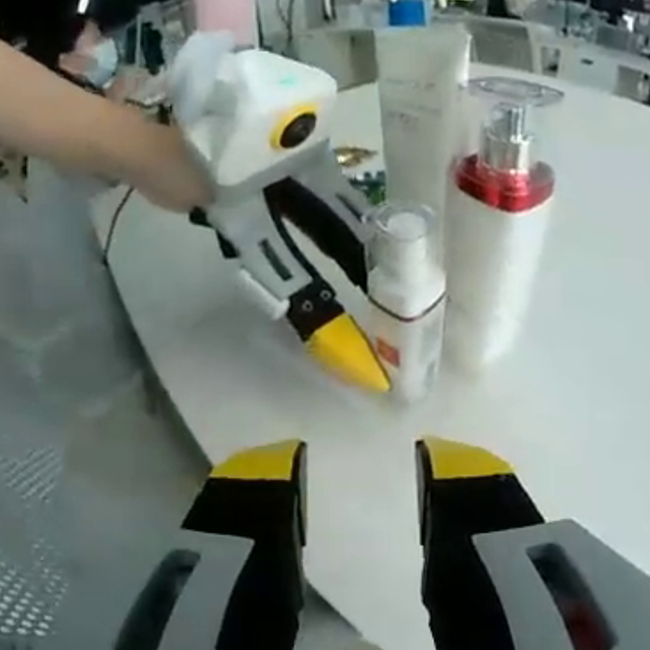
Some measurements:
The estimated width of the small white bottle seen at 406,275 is 3.2 cm.
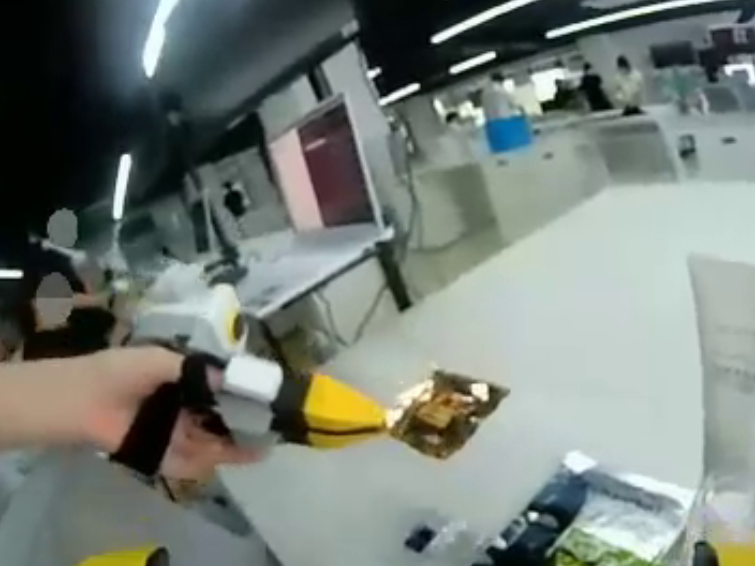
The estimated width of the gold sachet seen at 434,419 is 5.3 cm.
